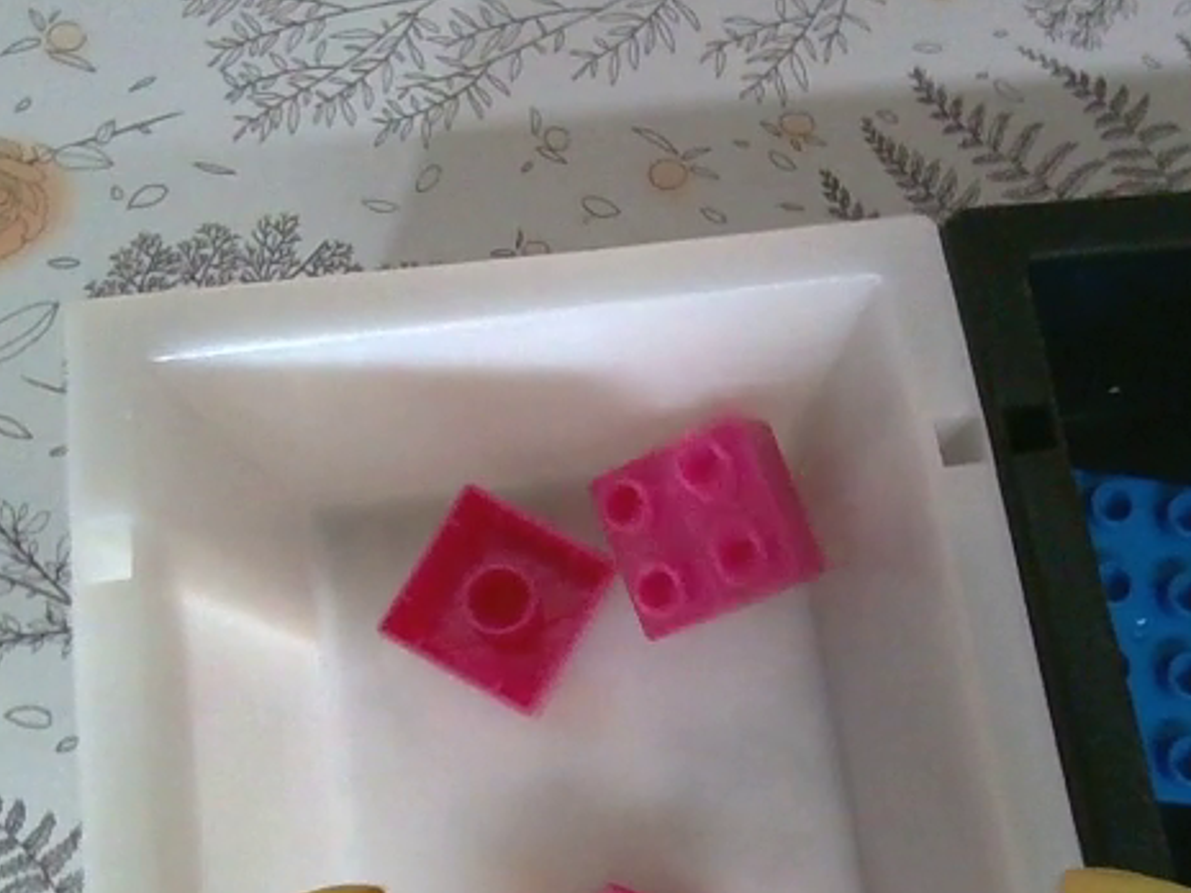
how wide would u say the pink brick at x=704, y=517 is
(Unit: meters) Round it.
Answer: 0.03m
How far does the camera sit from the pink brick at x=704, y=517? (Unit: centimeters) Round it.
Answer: 17cm
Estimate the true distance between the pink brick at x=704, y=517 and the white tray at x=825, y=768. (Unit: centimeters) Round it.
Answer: 6cm
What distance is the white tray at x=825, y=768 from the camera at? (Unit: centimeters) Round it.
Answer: 20cm
